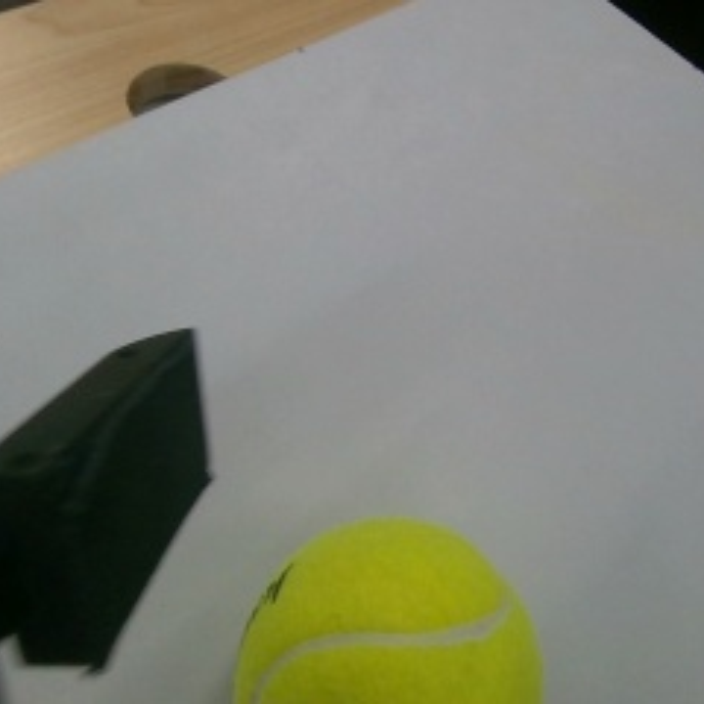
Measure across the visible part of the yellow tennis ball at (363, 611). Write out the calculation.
Real size ≈ 5.7 cm
Edge pixels: (253, 611), (523, 611)
Apparent size = 523 - 253 = 270 px
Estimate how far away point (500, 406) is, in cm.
22.2
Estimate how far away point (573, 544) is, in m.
0.204
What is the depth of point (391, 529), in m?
0.137
